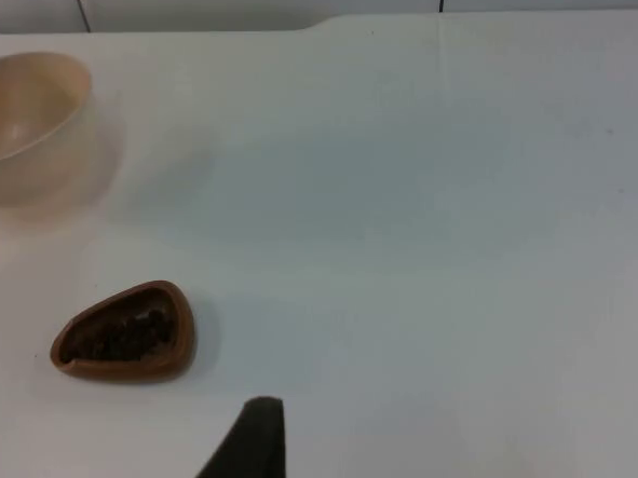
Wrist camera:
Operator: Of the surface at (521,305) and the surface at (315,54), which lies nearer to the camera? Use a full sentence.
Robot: Between the surface at (521,305) and the surface at (315,54), the one that comes first in depth is the surface at (521,305).
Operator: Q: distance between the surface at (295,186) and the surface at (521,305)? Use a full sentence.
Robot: From the surface at (295,186) to the surface at (521,305) it is 8.2 inches.
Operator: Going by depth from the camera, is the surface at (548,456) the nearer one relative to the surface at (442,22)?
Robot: Yes
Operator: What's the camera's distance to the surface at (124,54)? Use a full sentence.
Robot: The surface at (124,54) has a depth from the camera of 27.8 inches.
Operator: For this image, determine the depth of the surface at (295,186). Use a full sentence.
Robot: In this image, the depth of the surface at (295,186) is roughly 22.0 inches.
